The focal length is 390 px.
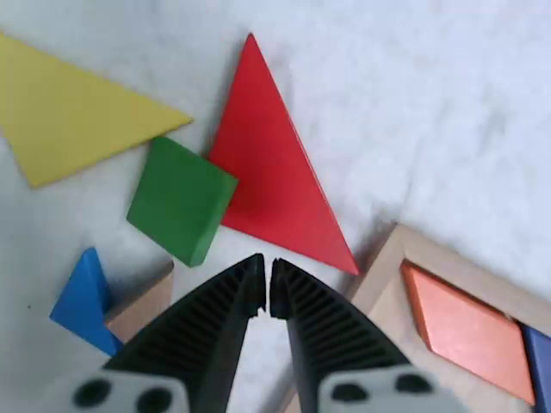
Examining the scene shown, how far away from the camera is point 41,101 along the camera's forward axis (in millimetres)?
161

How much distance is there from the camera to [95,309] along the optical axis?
172mm

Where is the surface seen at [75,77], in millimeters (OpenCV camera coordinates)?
(-79, -50, 159)

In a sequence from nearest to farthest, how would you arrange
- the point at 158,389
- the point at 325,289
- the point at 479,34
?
1. the point at 158,389
2. the point at 325,289
3. the point at 479,34

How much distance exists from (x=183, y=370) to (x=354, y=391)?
1.35 inches

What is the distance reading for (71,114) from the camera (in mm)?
161

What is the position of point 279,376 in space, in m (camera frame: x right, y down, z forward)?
(0.004, 0.081, 0.181)

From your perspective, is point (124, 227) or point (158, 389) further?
point (124, 227)

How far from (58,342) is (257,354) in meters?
0.09

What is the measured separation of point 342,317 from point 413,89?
10.1cm

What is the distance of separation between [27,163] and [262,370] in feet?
0.45

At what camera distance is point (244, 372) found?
0.18m

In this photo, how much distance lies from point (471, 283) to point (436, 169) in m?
0.05

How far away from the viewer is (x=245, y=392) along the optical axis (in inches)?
7.27

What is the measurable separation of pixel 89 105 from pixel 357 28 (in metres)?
0.11

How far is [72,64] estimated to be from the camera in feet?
0.52

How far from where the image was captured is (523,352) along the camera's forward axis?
16.3 cm

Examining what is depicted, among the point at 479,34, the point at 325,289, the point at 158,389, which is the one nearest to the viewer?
the point at 158,389

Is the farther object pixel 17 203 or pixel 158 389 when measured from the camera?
pixel 17 203

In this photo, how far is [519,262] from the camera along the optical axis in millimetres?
165

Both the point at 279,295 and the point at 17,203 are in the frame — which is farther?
the point at 17,203

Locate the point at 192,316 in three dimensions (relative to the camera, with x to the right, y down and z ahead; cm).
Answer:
(-2.0, 2.9, 9.7)

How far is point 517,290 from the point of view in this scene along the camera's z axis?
0.16 m
